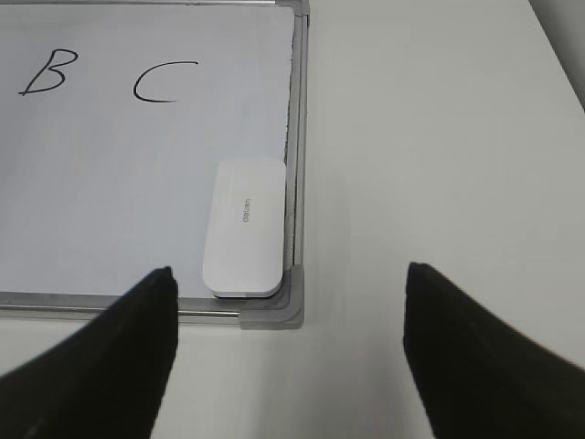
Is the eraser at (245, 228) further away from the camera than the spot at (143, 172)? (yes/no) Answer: No
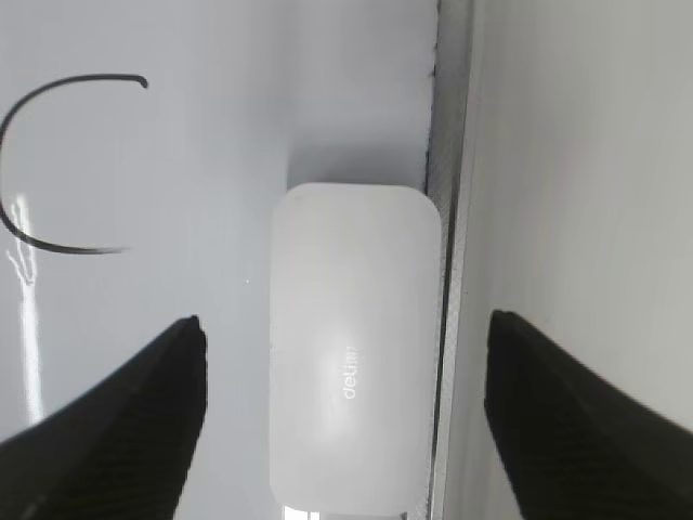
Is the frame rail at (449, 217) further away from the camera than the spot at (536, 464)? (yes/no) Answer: Yes
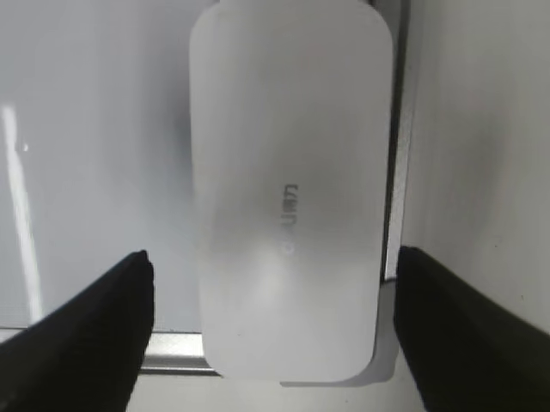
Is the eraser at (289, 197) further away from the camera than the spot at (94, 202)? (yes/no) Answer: No
